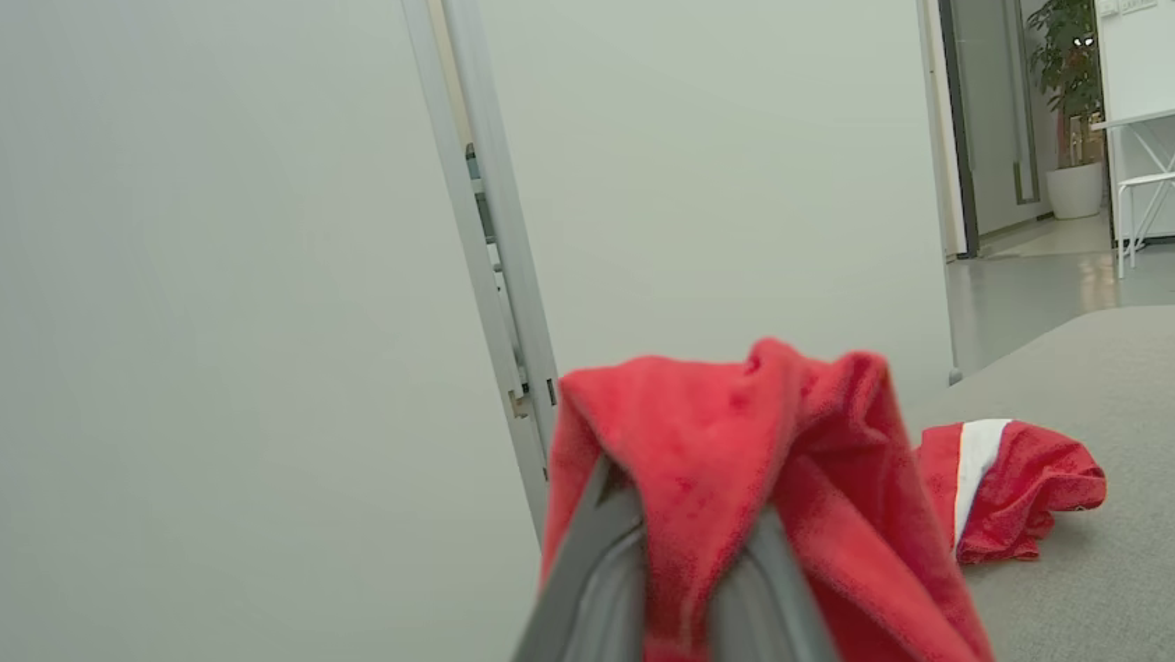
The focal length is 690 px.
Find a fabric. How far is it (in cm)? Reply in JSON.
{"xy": [1009, 474], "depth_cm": 52.4}
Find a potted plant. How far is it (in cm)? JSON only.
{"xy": [1065, 57], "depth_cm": 437.2}
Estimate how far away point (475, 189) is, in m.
0.81
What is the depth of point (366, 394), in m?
0.74
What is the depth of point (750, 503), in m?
0.08
